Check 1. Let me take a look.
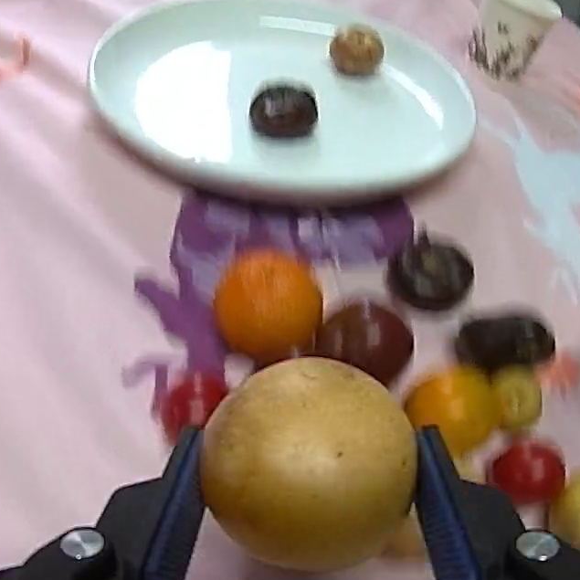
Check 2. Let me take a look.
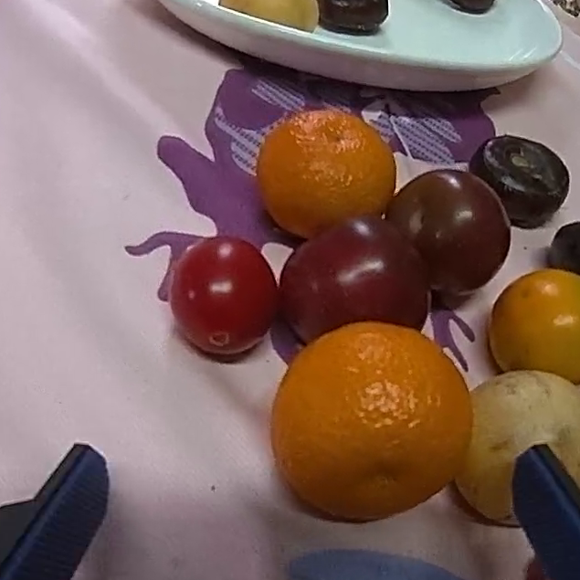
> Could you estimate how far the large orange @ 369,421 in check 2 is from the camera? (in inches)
4.3 inches
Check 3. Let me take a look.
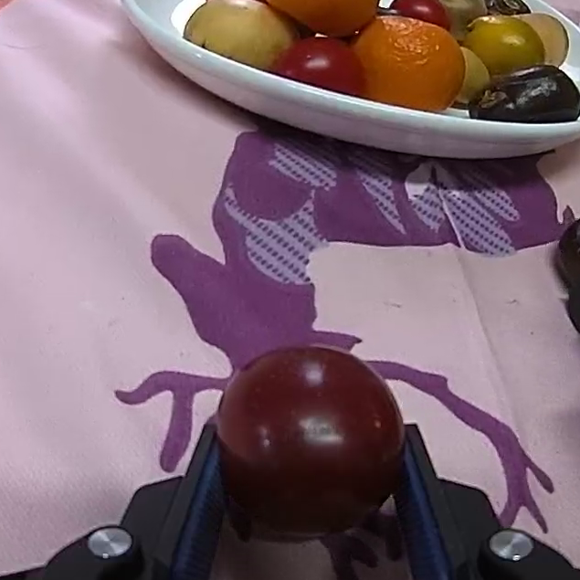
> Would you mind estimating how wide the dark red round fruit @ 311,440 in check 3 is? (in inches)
1.4 inches
